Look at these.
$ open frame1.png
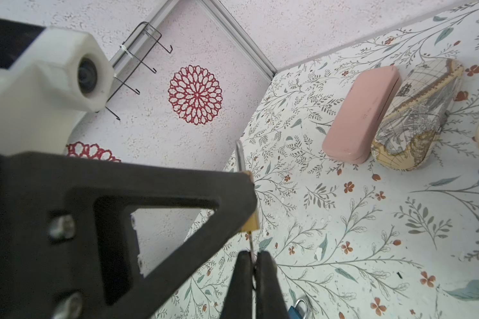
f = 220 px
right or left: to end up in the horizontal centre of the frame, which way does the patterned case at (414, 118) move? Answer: Left
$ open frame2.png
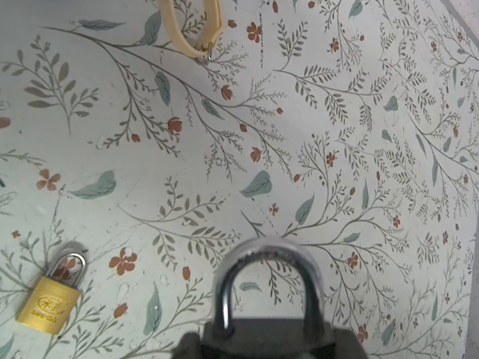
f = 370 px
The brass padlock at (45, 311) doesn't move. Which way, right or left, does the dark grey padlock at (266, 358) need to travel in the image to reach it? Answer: Left
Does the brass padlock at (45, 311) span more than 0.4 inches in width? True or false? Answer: True
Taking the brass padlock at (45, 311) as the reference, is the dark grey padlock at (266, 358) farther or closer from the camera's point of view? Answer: Closer
